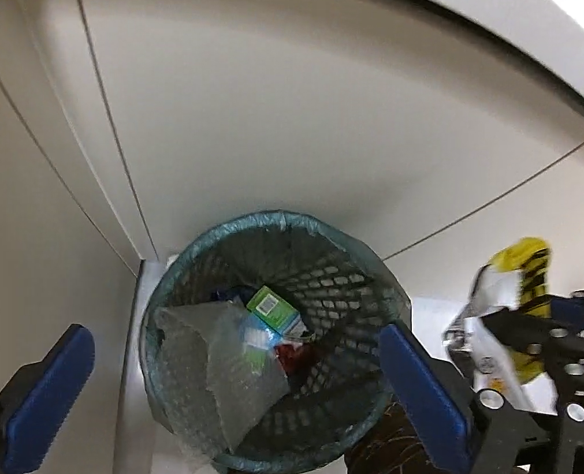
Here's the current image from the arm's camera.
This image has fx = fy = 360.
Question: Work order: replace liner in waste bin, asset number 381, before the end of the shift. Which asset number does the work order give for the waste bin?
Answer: Asset number 381

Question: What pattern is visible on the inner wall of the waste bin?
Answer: The inner wall has a mesh-like lattice pattern.

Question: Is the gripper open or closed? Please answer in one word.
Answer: Open

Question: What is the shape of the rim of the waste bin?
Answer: The rim of the waste bin is round.

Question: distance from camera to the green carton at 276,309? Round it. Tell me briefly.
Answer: Roughly 56 centimeters from the viewpoint.

